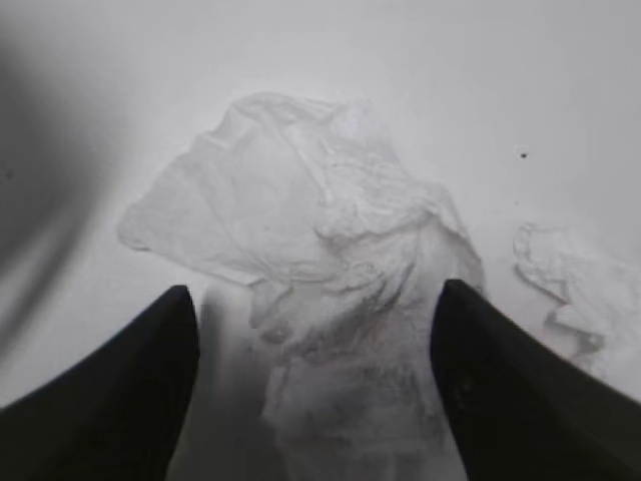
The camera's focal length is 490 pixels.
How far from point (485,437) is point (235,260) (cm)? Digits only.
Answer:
6.8
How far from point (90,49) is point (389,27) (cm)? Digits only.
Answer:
7.9
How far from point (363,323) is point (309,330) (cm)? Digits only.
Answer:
1.3
